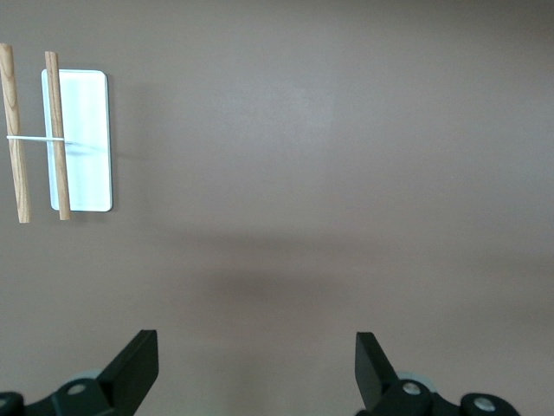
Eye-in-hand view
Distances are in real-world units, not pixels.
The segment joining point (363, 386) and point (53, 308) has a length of 27 inches.
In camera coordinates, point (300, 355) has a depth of 25 inches.
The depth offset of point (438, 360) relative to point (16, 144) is 7 inches.
